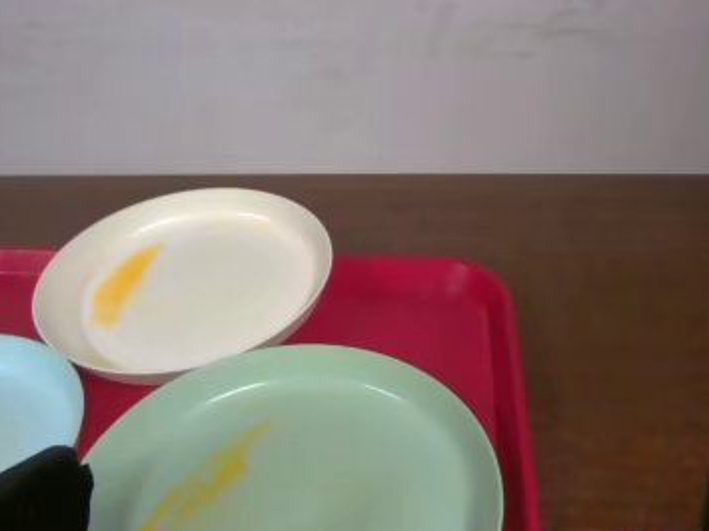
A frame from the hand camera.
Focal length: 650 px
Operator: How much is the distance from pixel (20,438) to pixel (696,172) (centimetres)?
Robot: 58.1 cm
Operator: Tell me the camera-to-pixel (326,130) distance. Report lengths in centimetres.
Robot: 60.9 cm
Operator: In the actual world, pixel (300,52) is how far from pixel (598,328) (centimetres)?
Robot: 35.0 cm
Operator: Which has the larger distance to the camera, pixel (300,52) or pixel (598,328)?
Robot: Pixel (300,52)
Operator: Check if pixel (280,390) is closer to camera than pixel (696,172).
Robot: Yes
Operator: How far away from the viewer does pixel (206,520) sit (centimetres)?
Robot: 29.2 cm
